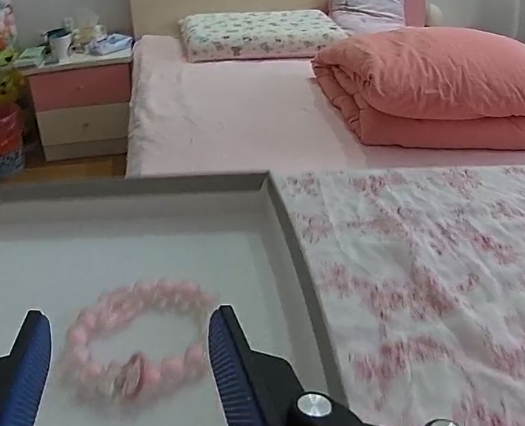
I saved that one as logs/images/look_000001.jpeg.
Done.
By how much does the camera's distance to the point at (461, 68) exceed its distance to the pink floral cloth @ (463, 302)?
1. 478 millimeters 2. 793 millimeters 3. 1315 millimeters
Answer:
2.
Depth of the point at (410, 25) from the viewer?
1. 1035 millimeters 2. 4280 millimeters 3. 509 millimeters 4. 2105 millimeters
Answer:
4.
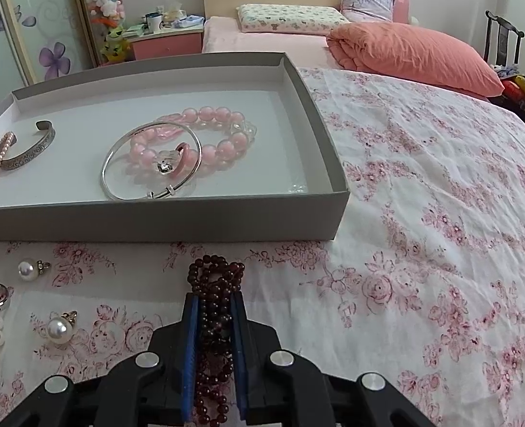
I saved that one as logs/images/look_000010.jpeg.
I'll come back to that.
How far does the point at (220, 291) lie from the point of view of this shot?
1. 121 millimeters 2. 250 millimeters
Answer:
1.
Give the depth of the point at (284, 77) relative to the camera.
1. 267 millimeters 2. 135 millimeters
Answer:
1.
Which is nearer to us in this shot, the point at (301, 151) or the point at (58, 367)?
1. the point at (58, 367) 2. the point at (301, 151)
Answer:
1.
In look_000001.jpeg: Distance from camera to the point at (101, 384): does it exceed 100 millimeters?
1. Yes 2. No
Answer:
1.
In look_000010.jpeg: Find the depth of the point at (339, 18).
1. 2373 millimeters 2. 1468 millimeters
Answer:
2.
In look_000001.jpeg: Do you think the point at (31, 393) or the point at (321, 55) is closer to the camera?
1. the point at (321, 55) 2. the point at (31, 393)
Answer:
2.
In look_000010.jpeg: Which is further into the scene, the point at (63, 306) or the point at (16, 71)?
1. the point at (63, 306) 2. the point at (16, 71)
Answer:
2.
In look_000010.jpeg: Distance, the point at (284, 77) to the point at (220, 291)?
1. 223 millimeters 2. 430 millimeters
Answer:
1.
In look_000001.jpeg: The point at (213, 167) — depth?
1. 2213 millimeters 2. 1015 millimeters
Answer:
2.
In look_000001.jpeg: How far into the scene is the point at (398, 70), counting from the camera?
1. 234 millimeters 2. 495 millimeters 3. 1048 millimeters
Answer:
3.
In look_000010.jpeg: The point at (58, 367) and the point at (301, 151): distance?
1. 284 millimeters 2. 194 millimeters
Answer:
2.
